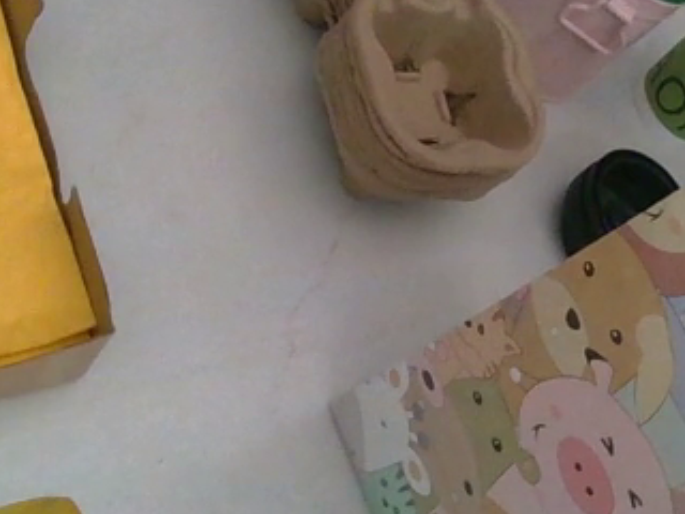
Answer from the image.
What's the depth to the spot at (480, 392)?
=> 11.9 inches.
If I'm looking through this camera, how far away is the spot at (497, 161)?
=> 16.1 inches.
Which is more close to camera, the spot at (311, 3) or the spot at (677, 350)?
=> The spot at (677, 350).
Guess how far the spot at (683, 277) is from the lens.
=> 8.6 inches.
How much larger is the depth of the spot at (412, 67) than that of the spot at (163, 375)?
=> 3.1 inches.
